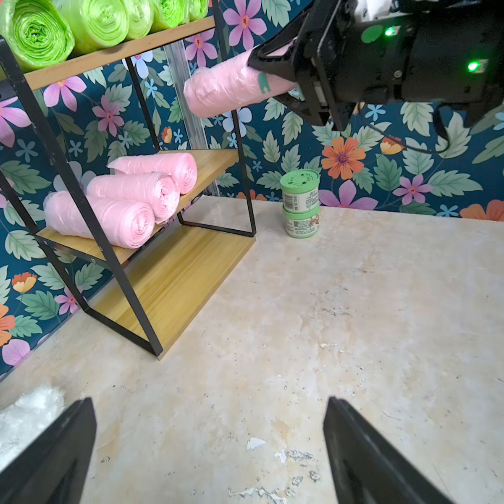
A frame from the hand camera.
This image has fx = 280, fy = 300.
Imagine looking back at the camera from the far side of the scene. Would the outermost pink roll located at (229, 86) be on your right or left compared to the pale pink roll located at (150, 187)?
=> Left
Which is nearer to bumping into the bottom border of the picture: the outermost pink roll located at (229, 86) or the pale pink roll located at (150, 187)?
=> The pale pink roll
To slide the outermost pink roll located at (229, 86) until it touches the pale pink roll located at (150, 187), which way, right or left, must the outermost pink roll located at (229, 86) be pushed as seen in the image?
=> Left
